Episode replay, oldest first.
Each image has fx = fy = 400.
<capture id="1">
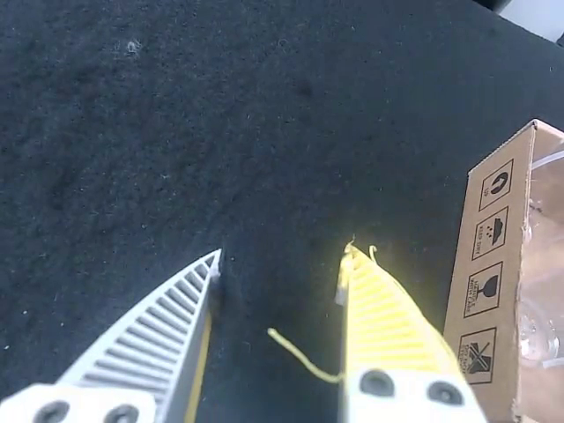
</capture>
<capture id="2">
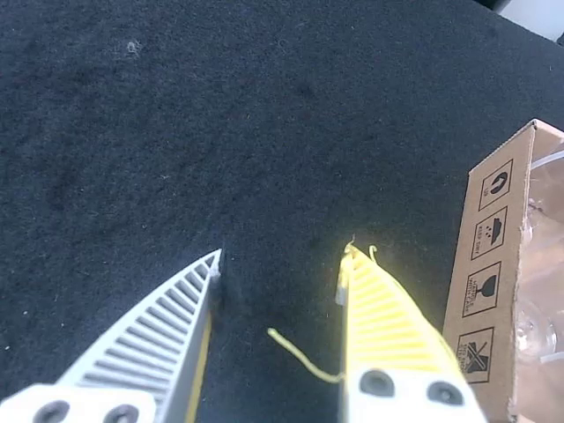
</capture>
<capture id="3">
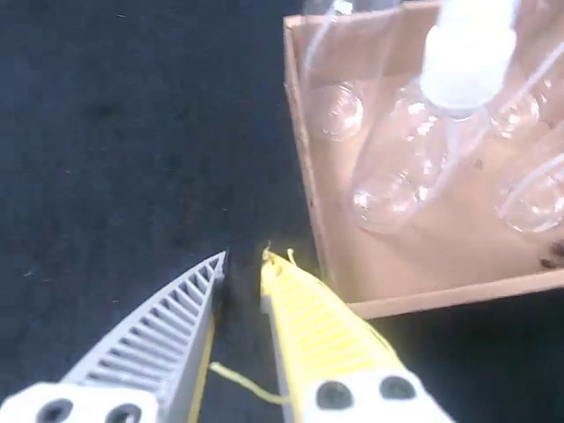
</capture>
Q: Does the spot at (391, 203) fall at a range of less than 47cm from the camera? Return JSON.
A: {"estimate": true}
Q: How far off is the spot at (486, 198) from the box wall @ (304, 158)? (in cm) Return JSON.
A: {"estimate_cm": 11.0}
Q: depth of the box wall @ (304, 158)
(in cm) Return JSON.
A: {"estimate_cm": 19.0}
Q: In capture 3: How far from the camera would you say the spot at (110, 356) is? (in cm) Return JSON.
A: {"estimate_cm": 8.6}
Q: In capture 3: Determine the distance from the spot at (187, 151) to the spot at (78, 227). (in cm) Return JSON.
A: {"estimate_cm": 7.4}
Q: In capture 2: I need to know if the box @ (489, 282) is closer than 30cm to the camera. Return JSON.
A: {"estimate": true}
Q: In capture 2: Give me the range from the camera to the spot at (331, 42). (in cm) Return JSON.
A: {"estimate_cm": 26.9}
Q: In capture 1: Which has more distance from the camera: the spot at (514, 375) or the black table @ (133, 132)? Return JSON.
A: {"estimate": "black table @ (133, 132)"}
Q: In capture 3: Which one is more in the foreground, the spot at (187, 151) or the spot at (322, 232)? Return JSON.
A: {"estimate": "spot at (322, 232)"}
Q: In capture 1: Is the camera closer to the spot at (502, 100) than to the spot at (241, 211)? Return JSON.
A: {"estimate": false}
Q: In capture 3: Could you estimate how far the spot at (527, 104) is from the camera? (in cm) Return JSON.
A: {"estimate_cm": 24.0}
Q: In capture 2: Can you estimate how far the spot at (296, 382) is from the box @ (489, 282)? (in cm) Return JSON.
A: {"estimate_cm": 9.4}
